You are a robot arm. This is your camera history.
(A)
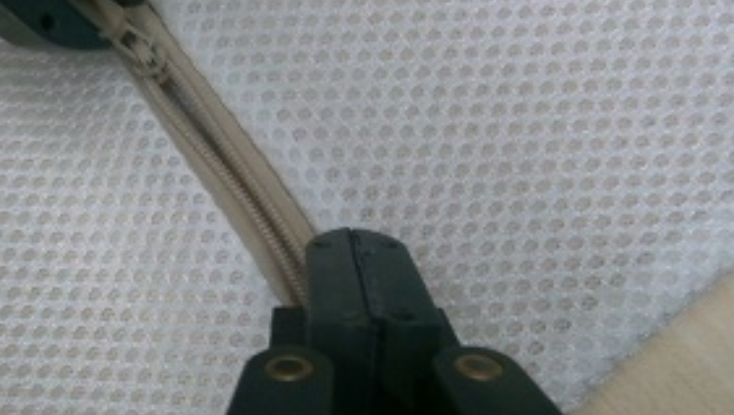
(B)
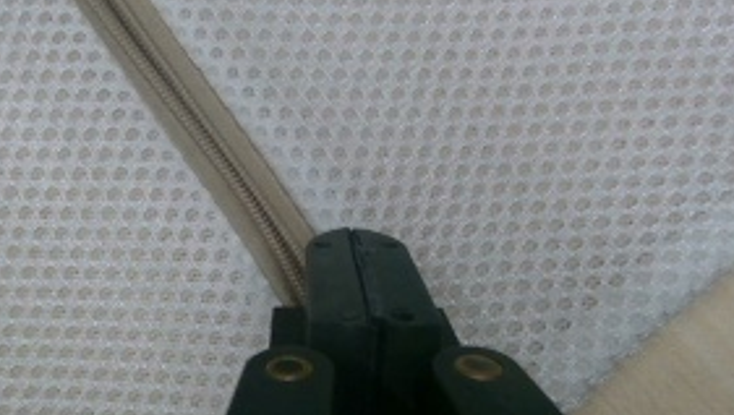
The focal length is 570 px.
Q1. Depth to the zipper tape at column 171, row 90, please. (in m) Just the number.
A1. 0.119

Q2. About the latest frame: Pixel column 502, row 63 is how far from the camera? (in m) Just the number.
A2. 0.122

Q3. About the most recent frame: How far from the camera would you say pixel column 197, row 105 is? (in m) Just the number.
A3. 0.118

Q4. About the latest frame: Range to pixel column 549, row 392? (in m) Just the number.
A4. 0.109

